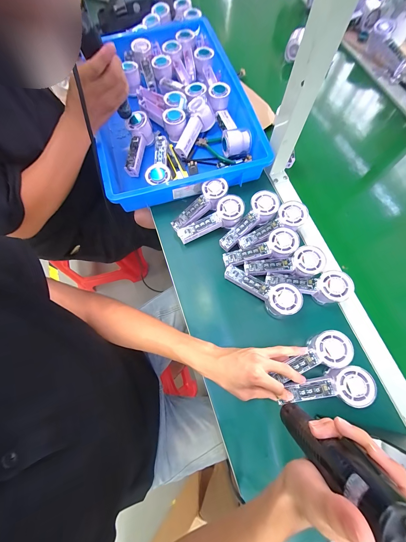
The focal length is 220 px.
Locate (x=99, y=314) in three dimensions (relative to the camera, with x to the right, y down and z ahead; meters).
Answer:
(-0.179, 0.075, 0.387)

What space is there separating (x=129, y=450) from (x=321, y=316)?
419 mm

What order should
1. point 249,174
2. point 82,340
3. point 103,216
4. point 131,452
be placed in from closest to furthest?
point 82,340
point 131,452
point 249,174
point 103,216

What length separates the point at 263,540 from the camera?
0.713ft

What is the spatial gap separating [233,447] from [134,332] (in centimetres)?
26.3

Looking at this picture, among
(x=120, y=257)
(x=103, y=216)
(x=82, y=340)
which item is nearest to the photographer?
(x=82, y=340)

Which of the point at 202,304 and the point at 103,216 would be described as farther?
the point at 103,216

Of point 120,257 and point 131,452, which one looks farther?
point 120,257

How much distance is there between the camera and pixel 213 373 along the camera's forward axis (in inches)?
14.62

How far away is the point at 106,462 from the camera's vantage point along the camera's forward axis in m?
0.28

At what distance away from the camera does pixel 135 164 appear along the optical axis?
0.53 meters

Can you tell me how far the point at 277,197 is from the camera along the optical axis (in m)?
0.46

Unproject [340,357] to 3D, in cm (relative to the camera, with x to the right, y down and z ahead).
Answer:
(22.4, 14.1, 36.5)

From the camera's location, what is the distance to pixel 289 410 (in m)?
0.30

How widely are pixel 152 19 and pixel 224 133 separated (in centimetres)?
55.8

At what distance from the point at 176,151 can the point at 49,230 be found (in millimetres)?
420

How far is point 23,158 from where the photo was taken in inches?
18.12

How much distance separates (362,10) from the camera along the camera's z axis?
28.58 inches

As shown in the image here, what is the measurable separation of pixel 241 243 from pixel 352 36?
891 mm

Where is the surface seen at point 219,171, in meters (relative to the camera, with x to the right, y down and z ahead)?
(0.035, -0.211, 0.475)

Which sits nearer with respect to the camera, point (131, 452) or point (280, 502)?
point (280, 502)

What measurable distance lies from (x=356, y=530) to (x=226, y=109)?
749 millimetres

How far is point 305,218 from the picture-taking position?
0.45 m
